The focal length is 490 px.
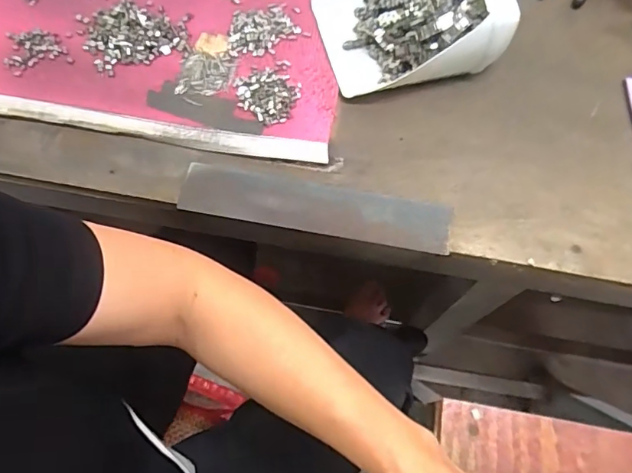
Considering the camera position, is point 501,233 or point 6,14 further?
point 6,14

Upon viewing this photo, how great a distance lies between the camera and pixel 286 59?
19.52 inches

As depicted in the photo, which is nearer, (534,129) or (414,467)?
(414,467)

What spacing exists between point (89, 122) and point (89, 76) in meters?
0.058

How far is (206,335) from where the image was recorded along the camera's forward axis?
348 mm

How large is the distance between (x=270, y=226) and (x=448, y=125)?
0.203 meters

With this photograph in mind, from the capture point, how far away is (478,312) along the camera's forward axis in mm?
621

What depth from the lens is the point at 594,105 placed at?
1.590 ft

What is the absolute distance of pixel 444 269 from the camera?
1.574ft

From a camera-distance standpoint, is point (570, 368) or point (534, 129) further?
point (570, 368)

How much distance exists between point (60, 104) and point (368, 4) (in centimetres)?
33.3

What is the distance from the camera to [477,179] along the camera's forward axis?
1.521 feet

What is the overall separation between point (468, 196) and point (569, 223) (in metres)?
0.093

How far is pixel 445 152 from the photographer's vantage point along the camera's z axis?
1.547ft

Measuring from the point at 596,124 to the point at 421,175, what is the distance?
18.9 cm

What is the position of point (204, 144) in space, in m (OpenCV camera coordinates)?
(-0.108, -0.090, 0.472)

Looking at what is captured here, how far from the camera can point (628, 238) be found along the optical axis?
1.448 ft

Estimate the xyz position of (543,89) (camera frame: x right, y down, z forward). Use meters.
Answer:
(0.231, -0.149, 0.485)

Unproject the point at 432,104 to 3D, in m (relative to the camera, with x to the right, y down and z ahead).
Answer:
(0.118, -0.134, 0.488)

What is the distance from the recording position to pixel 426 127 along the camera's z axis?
1.574 ft

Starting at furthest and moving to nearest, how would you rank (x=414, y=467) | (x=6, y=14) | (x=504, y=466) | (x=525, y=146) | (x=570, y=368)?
(x=570, y=368), (x=6, y=14), (x=525, y=146), (x=504, y=466), (x=414, y=467)

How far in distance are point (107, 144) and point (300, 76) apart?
20.2 centimetres

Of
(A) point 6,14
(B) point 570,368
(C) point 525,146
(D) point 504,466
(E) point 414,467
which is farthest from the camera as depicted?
(B) point 570,368
